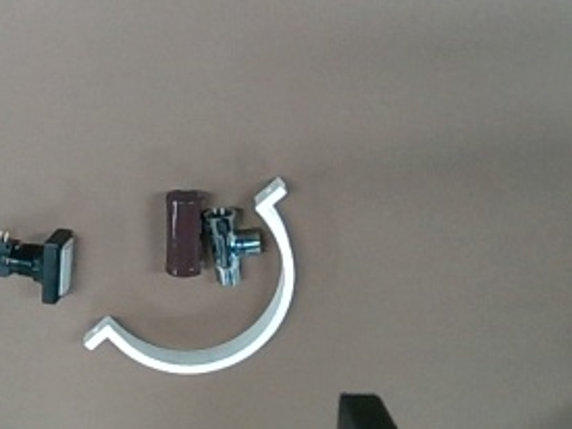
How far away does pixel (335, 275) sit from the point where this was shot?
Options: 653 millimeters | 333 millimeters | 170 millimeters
653 millimeters
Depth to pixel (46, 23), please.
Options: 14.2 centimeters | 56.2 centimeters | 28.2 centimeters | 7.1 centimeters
56.2 centimeters
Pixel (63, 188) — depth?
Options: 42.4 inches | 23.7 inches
23.7 inches
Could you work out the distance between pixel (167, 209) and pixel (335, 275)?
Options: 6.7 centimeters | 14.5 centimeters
14.5 centimeters
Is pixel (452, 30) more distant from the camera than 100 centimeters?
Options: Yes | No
No
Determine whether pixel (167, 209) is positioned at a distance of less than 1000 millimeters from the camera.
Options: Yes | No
Yes
